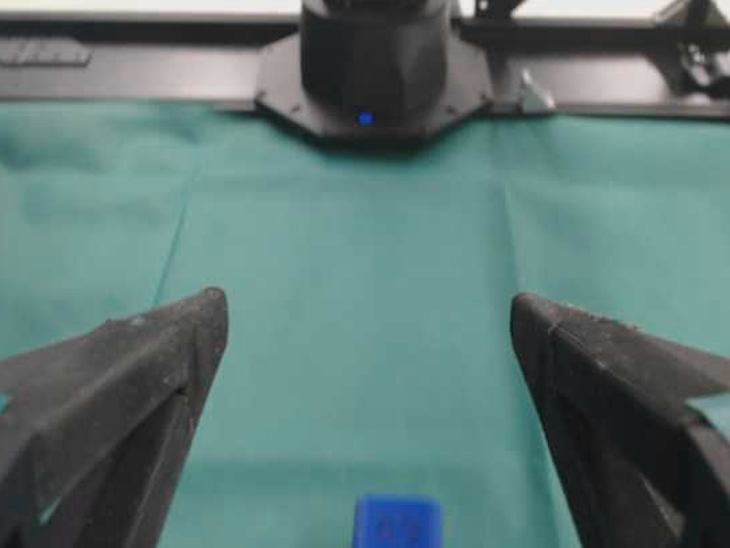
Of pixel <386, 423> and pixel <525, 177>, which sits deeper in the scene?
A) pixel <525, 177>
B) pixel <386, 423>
A) pixel <525, 177>
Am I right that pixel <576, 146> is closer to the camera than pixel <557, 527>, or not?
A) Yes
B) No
B) No
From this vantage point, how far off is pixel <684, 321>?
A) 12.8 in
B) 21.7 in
B) 21.7 in
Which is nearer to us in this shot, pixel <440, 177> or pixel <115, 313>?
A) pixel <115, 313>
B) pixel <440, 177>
A) pixel <115, 313>
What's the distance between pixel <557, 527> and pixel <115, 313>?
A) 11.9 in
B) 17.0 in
A) 11.9 in
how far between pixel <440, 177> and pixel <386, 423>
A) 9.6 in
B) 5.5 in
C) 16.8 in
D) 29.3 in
A) 9.6 in
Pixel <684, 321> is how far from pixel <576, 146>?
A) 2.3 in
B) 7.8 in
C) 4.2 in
B) 7.8 in
